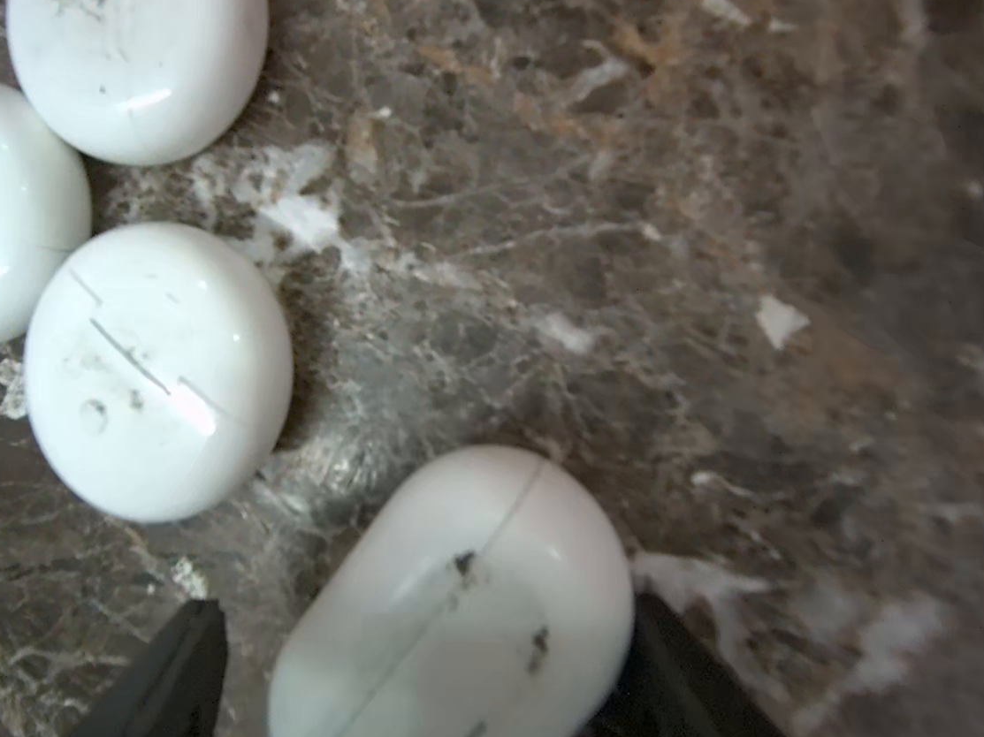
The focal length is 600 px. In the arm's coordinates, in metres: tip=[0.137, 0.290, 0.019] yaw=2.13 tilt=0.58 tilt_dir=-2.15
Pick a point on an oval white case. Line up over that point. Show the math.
Oval white case: at (450, 636)
Spot straight below the gripper: (414, 634)
Gap right in the image ≈ 0.008 m
Gap up in the image ≈ 0.006 m
Image right, in the arm's axes = (cos(yaw), sin(yaw)) = (cos(2.13), sin(2.13)) = (-0.531, 0.848)
Image up, in the arm's axes = (-sin(yaw), cos(yaw)) = (-0.848, -0.531)
Move = gap right * image right + gap up * image up = 0.008 * (-0.531, 0.848) + 0.006 * (-0.848, -0.531) = (-0.009, 0.004) m
New position = tip + move = (0.137, 0.290) + (-0.009, 0.004) = (0.128, 0.294) m
Distance to move = sqrt((-0.009)^2 + 0.004^2) = 0.010 m
Lined up already (within 0.02 m)? 0.010 < 0.02, so yes
